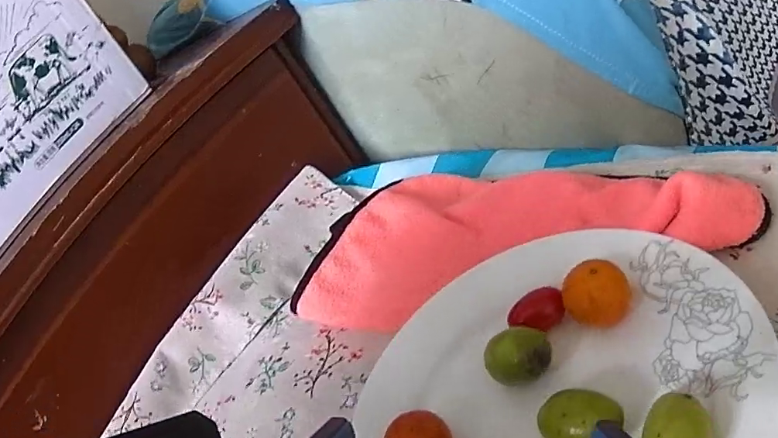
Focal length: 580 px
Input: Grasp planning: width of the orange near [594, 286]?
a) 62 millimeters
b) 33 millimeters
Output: b
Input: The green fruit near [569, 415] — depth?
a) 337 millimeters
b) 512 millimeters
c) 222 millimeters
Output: c
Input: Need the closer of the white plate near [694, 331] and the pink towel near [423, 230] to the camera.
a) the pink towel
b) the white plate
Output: b
